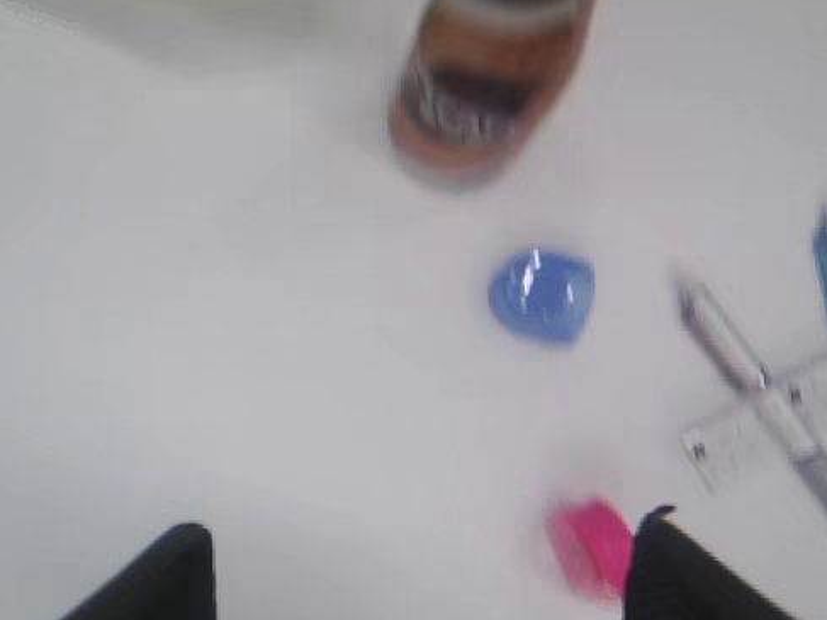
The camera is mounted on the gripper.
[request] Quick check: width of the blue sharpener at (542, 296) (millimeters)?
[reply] 41 mm
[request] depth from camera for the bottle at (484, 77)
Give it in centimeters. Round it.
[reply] 27 cm
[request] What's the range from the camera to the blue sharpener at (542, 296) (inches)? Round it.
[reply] 13 in
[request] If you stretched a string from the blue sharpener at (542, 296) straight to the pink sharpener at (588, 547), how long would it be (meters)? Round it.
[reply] 0.10 m
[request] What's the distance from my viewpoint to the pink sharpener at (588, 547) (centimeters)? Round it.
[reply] 29 cm
